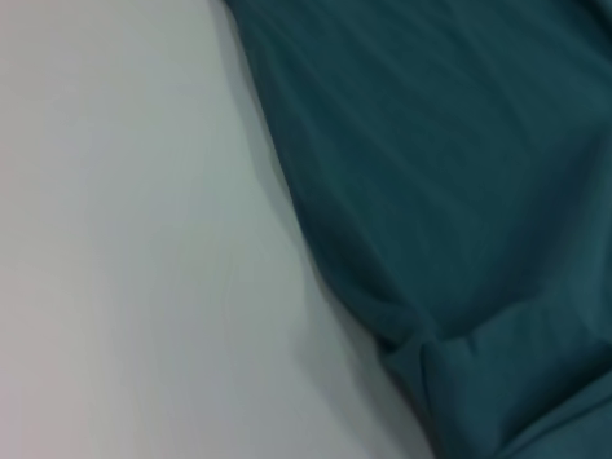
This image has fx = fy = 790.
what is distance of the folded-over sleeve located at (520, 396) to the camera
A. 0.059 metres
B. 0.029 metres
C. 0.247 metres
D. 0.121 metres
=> C.
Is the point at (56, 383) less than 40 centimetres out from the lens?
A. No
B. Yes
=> B.
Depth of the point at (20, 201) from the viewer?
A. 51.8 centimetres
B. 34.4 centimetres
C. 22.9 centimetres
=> C.
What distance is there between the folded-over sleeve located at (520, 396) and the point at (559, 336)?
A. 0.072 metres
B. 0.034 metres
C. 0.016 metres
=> B.
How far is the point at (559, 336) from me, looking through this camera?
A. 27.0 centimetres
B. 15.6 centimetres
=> A.
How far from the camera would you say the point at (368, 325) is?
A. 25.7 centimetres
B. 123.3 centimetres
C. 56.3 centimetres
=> A.
